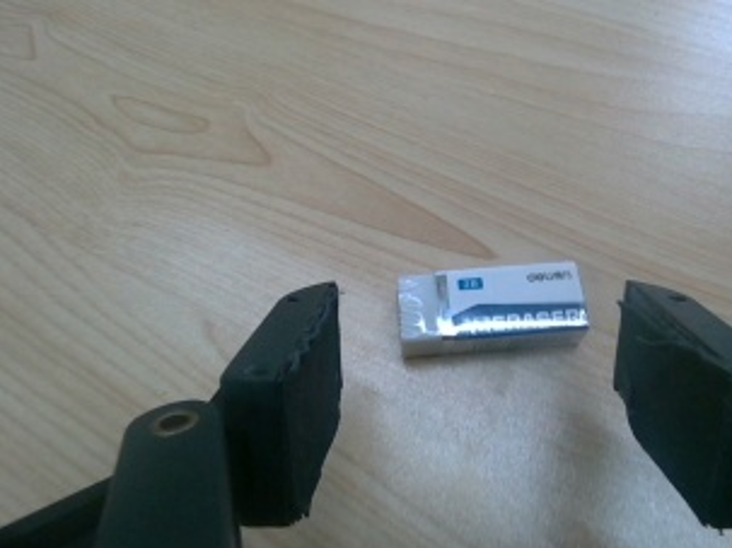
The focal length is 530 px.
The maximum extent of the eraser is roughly 42 millimeters.
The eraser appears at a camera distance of 120 millimeters.
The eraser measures 19 millimeters across.
